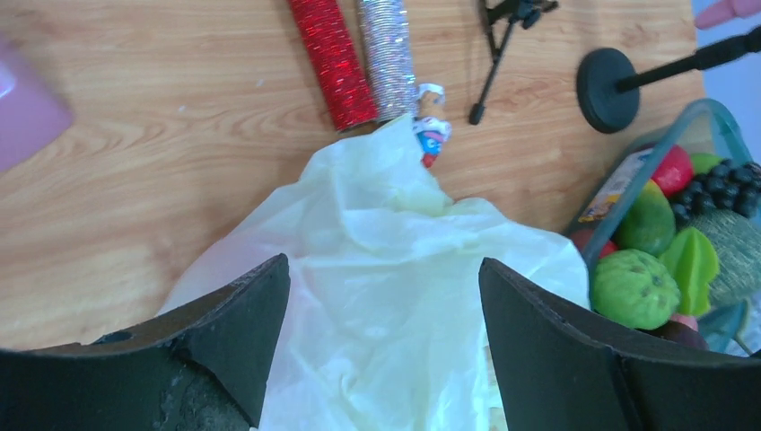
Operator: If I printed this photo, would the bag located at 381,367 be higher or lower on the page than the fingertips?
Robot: lower
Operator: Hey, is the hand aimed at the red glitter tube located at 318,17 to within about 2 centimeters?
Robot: no
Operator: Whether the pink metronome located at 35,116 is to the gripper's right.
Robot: no
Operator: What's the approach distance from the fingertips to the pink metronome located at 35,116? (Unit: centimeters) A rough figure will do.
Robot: 12 centimeters
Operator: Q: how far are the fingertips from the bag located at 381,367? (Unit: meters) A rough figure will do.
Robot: 0.12 meters
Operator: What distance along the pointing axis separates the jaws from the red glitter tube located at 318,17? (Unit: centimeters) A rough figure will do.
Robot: 24 centimeters
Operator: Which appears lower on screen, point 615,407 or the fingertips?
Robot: point 615,407
